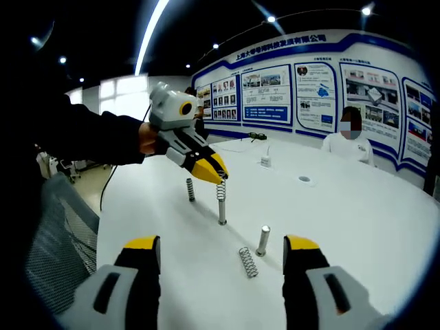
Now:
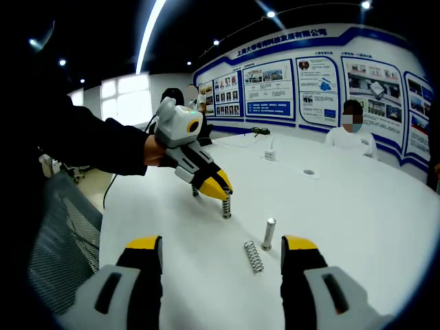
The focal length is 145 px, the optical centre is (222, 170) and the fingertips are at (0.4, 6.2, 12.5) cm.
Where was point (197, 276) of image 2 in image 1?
[193, 280]
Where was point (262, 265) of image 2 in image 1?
[256, 270]
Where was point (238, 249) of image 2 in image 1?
[232, 255]
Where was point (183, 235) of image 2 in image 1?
[180, 240]
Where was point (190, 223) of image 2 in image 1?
[187, 228]
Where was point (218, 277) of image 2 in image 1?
[214, 281]
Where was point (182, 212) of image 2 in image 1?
[179, 216]
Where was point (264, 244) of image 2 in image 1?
[258, 250]
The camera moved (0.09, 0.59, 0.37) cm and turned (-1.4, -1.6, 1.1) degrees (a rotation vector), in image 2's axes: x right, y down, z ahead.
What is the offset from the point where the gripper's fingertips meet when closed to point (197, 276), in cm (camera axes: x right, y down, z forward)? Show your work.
In image 1: (193, 280)
Lens distortion: too large to triangulate
Depth by eye ≈ 15.5 cm
Right of the camera ≈ -3.3 cm
Down from the camera ≈ 14.2 cm
Offset = (right, down, depth) − fingertips = (-3.3, 14.2, 15.5) − (0.4, 6.2, 12.5) = (-3.7, 8.0, 3.0) cm
Between the fingers? no
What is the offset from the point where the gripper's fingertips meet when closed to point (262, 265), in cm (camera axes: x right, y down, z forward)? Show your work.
In image 1: (256, 270)
Lens distortion: too large to triangulate
Depth by eye ≈ 16.4 cm
Right of the camera ≈ 5.5 cm
Down from the camera ≈ 13.2 cm
Offset = (right, down, depth) − fingertips = (5.5, 13.2, 16.4) − (0.4, 6.2, 12.5) = (5.1, 7.0, 3.9) cm
Between the fingers? no
